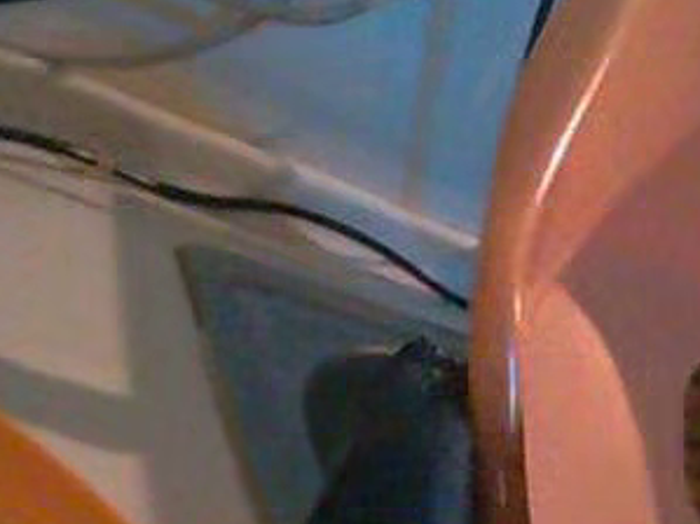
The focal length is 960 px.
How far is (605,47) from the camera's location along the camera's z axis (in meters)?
0.100

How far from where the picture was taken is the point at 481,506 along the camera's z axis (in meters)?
0.082

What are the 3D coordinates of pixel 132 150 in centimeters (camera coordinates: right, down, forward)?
(-10.3, -5.2, 48.0)

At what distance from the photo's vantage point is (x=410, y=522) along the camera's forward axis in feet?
0.225

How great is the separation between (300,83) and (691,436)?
41.8 cm

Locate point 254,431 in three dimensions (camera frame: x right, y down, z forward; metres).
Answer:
(-0.033, 0.060, 0.338)

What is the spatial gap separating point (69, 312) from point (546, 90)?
11.15 inches

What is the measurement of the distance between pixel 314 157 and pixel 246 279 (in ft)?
0.341

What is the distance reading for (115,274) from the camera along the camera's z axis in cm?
39.3

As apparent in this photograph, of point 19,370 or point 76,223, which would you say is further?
point 76,223

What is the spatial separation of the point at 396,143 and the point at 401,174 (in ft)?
0.065

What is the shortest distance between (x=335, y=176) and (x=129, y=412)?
242 mm

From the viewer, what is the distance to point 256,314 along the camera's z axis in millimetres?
420

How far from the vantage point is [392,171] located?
53.5cm

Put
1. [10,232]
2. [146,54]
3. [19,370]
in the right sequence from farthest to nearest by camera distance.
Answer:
[146,54] → [10,232] → [19,370]

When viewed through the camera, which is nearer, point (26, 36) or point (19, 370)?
point (19, 370)

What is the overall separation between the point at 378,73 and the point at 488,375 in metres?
0.428

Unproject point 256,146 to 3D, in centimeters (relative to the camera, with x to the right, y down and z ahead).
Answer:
(-4.7, -5.9, 50.8)

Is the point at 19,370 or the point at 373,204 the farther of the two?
the point at 373,204

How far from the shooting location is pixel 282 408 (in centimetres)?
36.3

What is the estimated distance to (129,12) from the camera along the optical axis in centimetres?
45.3

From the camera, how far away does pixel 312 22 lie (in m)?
0.475

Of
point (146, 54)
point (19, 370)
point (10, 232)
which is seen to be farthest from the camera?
point (146, 54)
